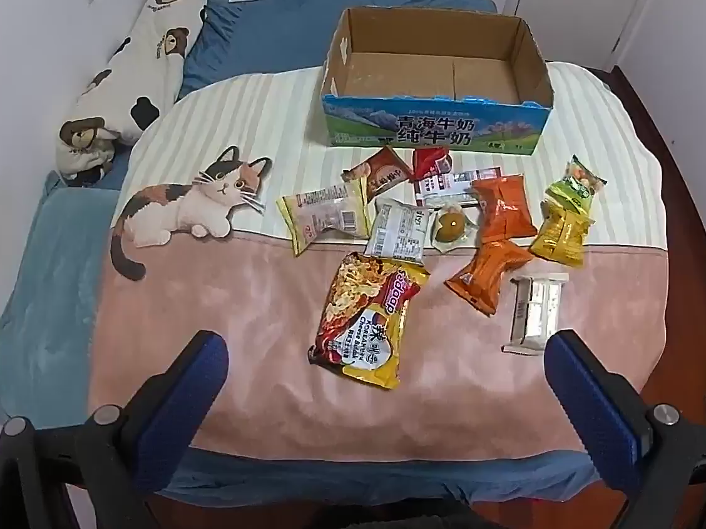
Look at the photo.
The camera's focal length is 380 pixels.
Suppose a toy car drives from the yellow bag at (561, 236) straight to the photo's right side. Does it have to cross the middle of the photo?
no
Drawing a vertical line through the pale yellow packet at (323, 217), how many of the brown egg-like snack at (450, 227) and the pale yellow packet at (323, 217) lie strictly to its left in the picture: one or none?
none
